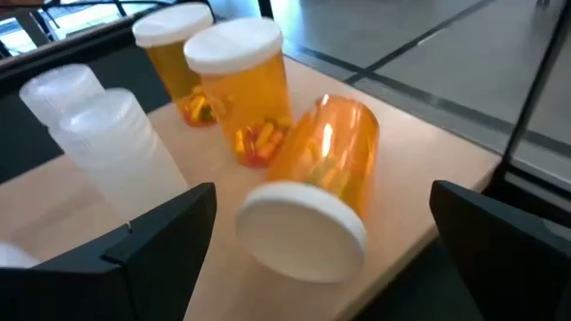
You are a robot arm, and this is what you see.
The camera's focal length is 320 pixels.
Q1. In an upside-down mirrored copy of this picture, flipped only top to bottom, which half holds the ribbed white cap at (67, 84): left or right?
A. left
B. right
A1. A. left

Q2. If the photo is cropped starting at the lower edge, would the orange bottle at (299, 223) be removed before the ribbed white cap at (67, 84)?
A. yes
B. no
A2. A. yes

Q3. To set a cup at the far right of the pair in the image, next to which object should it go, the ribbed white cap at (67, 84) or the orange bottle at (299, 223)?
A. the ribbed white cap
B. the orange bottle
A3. B. the orange bottle

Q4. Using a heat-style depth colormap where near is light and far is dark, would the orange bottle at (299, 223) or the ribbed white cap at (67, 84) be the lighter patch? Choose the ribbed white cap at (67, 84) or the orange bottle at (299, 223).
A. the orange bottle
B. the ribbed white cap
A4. A. the orange bottle

